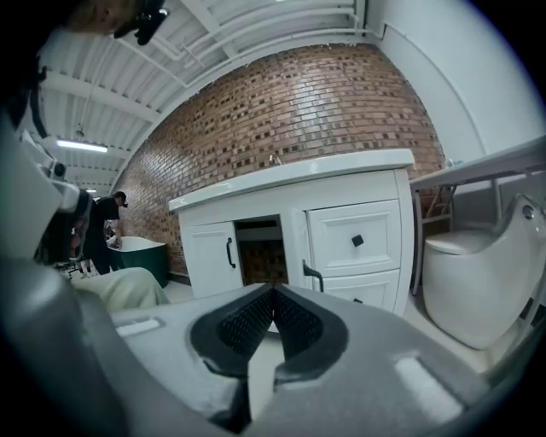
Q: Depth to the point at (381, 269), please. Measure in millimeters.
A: 320 mm.
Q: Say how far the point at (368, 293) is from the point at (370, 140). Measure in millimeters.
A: 950 mm.
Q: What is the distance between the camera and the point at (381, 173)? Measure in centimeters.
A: 31.1 cm.
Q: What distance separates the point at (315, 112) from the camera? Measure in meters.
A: 0.794 m.
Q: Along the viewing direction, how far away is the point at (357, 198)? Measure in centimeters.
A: 34.1 cm.
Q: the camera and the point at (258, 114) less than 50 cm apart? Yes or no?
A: No.
